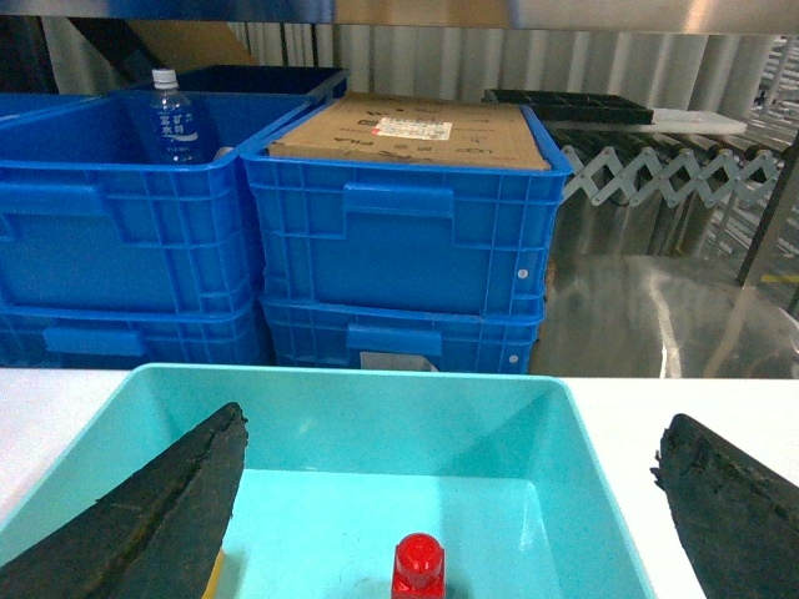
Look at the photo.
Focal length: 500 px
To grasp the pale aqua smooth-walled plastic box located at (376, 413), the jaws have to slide left.
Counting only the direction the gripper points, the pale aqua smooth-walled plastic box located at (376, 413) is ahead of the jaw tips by 21cm.
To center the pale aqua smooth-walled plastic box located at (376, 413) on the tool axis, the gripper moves 4cm to the left and 19cm down.
